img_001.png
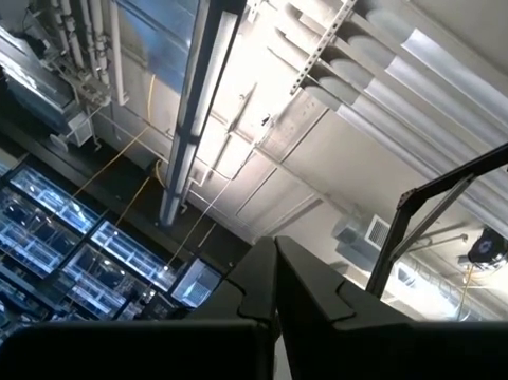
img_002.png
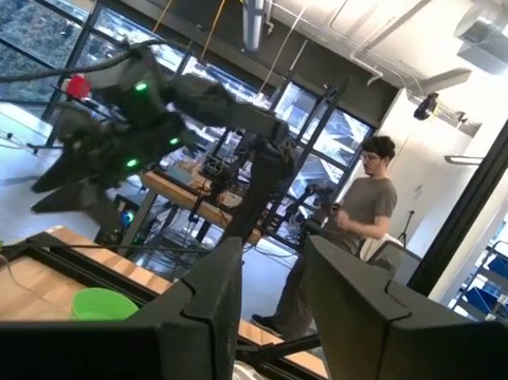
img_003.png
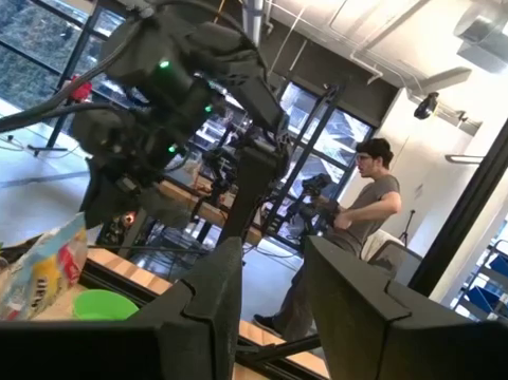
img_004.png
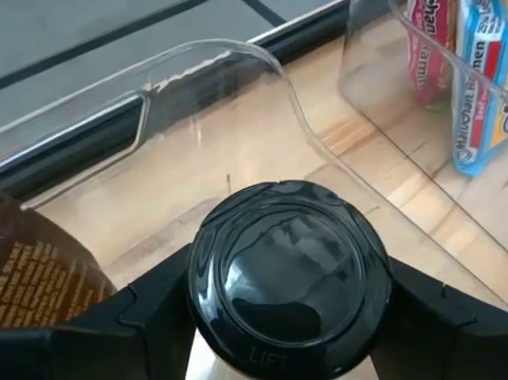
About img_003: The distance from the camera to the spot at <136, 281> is 0.77 m.
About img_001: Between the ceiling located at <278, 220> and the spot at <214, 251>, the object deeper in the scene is the spot at <214, 251>.
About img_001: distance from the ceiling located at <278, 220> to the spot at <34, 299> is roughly 2.94 m
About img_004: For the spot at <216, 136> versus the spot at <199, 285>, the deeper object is the spot at <216, 136>.
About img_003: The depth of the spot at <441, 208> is 4.21 m.
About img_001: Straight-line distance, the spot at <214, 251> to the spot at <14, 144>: 3.03 m.
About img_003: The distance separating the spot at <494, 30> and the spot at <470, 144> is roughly 1.88 m.
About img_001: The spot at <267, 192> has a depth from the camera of 3.71 m.
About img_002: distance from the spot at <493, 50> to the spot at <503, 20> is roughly 0.24 m
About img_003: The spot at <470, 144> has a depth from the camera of 3.97 m.
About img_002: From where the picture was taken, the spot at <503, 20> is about 2.38 m away.
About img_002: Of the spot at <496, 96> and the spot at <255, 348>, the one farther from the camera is the spot at <496, 96>.
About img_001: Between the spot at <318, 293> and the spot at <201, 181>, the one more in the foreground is the spot at <318, 293>.
